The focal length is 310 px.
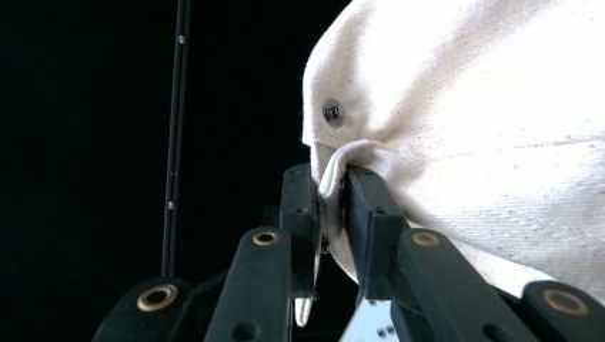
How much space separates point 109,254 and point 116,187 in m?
0.240

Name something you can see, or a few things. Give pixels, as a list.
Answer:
- small metal eyelet (331, 113)
- cap (487, 143)

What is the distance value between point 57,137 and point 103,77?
0.233m

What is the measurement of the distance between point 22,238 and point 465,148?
50.76 inches

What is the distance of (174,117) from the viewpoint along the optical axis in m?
1.031

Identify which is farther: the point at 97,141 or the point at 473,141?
the point at 97,141

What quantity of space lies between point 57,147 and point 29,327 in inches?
24.06

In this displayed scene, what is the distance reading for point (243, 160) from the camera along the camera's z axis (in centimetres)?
116.1

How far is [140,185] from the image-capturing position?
1.052 metres

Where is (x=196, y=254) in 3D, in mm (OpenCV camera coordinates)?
(-396, 314, 1158)

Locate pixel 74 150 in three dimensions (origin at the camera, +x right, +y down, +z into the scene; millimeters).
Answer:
(-718, -64, 973)

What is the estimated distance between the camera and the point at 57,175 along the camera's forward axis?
3.187 ft

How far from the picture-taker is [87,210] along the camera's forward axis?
1.017m

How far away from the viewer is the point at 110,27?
94.0cm

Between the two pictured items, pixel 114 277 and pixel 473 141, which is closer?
pixel 473 141

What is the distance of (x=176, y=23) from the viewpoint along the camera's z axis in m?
0.992

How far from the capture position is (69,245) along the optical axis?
1019mm
